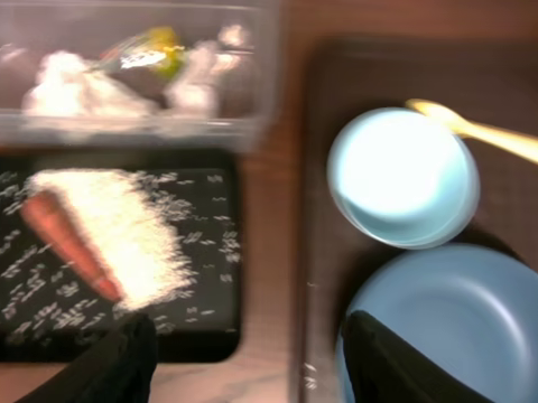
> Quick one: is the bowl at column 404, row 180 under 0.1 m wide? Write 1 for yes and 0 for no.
0
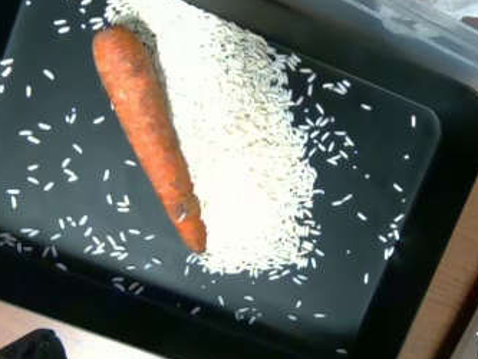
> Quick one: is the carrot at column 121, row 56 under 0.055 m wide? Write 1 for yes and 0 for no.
1
